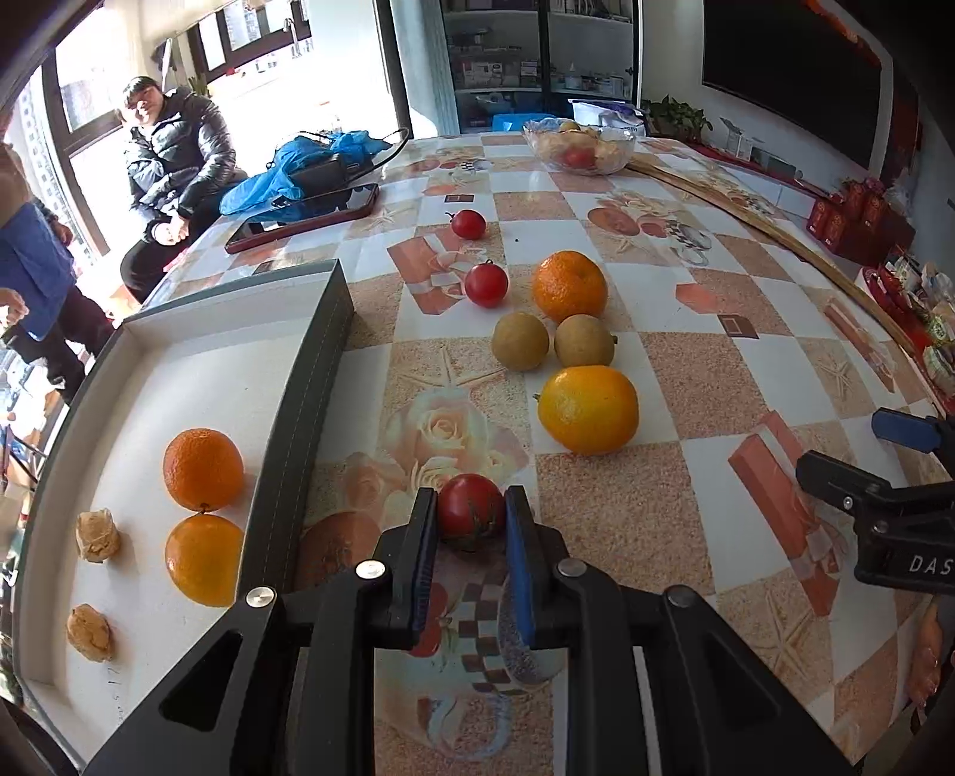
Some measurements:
What's the actual width across the small red tomato at (485, 281)? Tell me briefly. Somewhere near 23 mm.
Please compare the tray and the orange at (588, 407) and say which is nearer to the camera. Tell me briefly. The orange sits closer.
In this picture, how far from the camera is the small red tomato at (485, 281)? Tell me briefly. The depth is 178 mm.
Give the 3D distance separating the tray at (240, 359) and the orange at (588, 407). Tell me briefly. Roughly 188 mm.
